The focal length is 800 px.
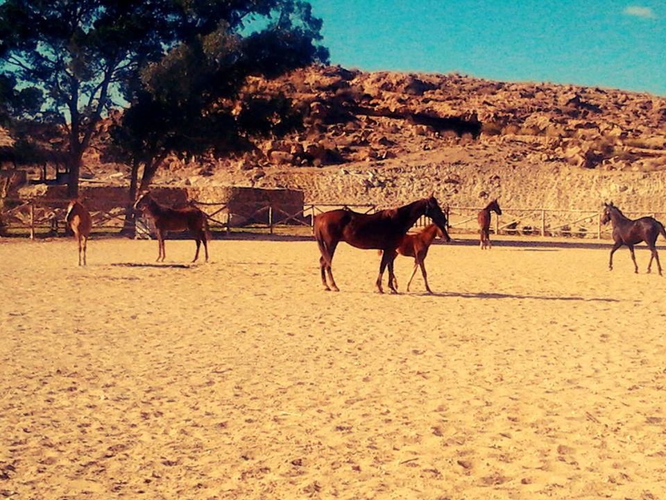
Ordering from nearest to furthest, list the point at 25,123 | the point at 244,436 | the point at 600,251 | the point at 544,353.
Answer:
the point at 244,436 → the point at 544,353 → the point at 600,251 → the point at 25,123

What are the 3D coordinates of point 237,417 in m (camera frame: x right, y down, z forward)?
(-0.84, 1.47, 6.99)

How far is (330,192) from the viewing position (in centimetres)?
5309

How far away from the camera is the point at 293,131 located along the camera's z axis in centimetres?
3703

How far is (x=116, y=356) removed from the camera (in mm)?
9398

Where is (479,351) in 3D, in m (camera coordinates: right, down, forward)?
(1.81, 1.25, 9.87)

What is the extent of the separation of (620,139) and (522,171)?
12500 mm

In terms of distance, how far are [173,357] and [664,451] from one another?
18.2 feet

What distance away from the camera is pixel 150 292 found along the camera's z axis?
1506 centimetres

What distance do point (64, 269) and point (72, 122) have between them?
1851 cm

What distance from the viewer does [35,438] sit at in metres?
6.32

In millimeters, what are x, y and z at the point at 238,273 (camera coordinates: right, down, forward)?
(-2199, 544, 18609)

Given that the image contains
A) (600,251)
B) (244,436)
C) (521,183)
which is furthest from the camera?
(521,183)

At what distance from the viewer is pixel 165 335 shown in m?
10.8

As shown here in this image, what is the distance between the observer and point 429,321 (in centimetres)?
1212

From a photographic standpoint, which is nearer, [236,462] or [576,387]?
[236,462]

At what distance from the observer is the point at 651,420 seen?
686 centimetres

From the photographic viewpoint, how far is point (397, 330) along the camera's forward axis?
11.3m

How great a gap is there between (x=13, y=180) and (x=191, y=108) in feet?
41.4

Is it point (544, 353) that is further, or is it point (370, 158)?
point (370, 158)

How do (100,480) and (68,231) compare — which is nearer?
(100,480)

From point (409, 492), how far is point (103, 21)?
3351 centimetres

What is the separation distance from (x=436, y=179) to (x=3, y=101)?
1195 inches
